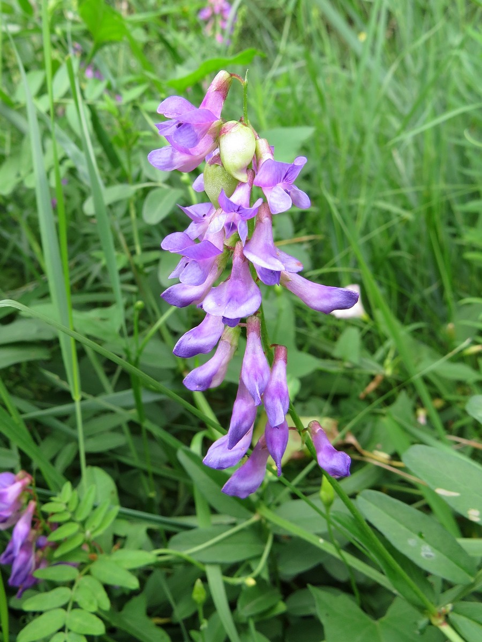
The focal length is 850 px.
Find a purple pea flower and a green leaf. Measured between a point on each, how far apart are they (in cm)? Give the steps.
Purple pea flower: pixel (190, 128), depth ≈ 12.6 cm
Green leaf: pixel (417, 536), depth ≈ 14.6 cm
Gap across the image ≈ 7.5 cm
Depth gap = 14.6 − 12.6 = 2.0 cm
Total distance = √(gap across the image² + depth gap²) = √(7.5² + 2.0²) = 7.8 cm
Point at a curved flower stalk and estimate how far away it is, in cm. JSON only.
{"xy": [240, 283], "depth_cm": 12.5}
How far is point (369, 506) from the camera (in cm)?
14.8
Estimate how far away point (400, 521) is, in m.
0.15
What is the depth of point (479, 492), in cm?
14.5
